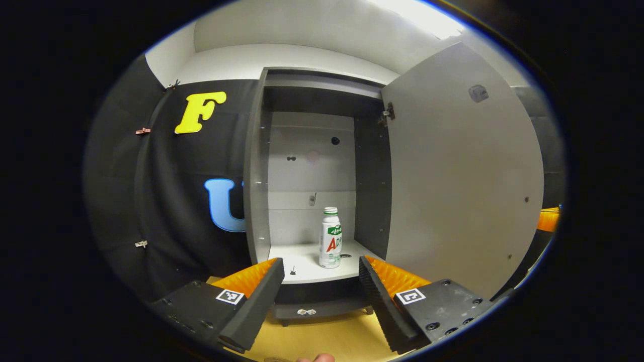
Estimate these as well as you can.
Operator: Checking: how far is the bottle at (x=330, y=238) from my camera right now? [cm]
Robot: 42.0 centimetres
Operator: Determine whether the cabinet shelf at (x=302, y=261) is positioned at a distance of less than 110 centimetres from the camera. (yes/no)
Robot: yes
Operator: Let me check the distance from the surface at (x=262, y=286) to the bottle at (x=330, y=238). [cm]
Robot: 35.2 centimetres
